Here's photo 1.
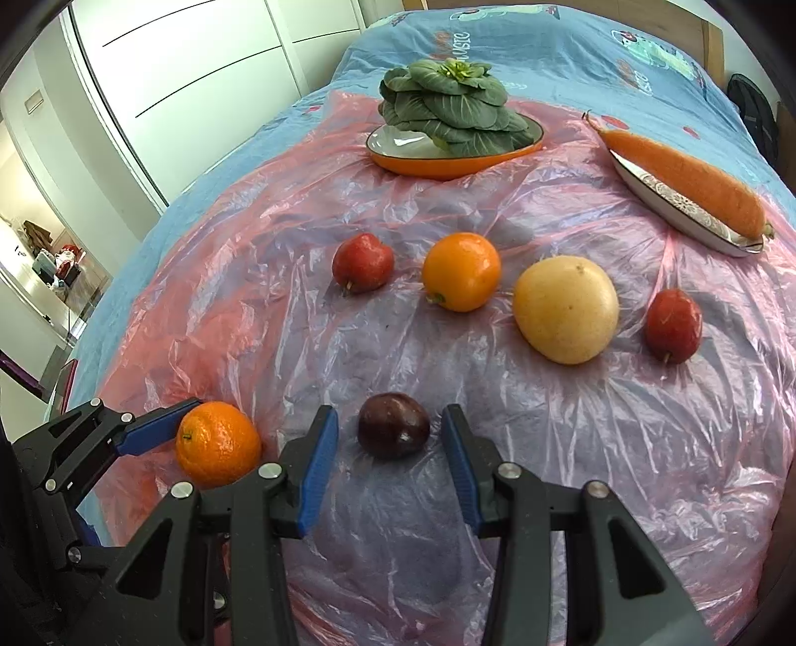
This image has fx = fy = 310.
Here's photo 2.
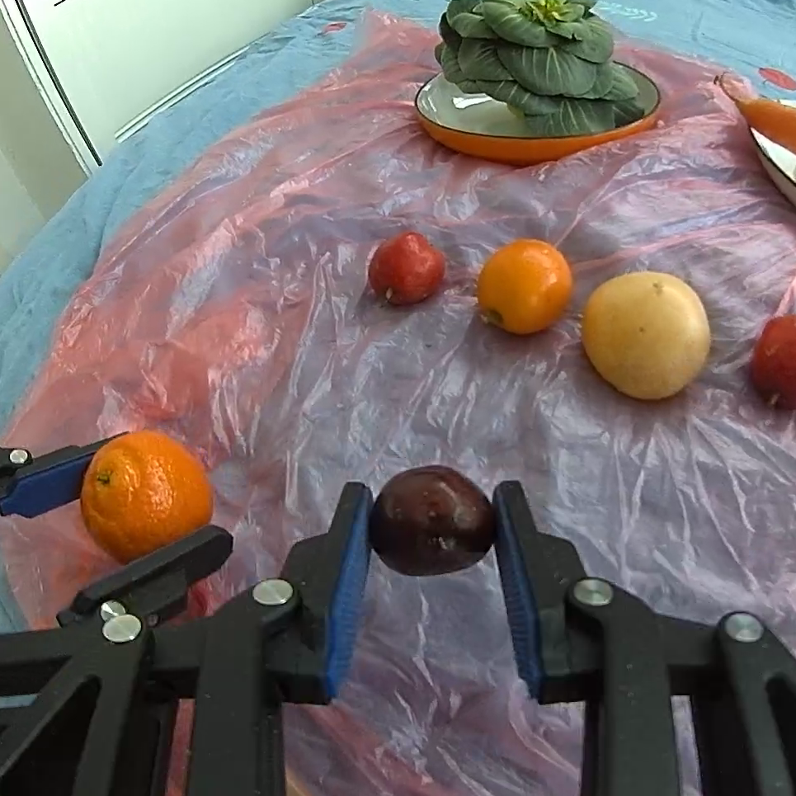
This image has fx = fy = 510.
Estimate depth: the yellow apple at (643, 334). Around 0.171 metres
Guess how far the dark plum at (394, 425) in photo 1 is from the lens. Around 0.108 metres
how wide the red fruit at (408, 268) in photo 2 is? Around 0.036 metres
